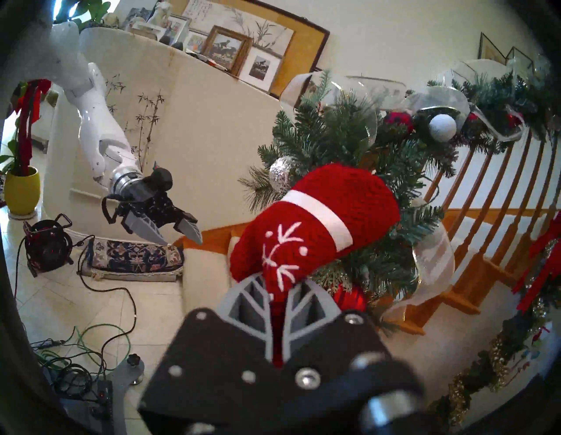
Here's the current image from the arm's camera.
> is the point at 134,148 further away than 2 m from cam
no
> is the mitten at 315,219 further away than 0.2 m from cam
no
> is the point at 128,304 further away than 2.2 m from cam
no
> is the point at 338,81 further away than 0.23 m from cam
yes
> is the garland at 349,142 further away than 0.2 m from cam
yes
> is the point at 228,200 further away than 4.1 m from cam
no
